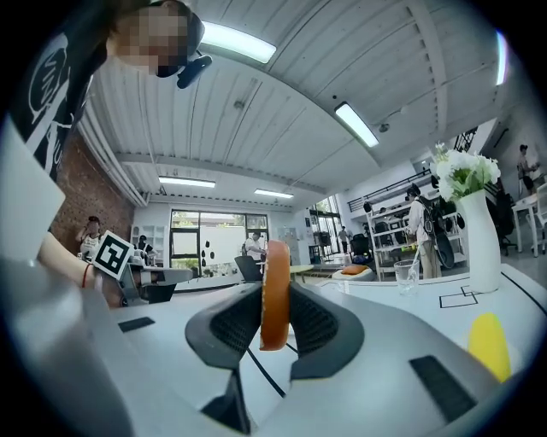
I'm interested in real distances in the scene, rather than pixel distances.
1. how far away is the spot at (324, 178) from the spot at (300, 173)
Approximately 2.8 ft.
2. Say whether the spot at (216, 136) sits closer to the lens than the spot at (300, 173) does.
Yes.
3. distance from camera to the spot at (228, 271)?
Approximately 13.2 ft.
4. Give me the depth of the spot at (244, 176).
Approximately 9.2 ft.
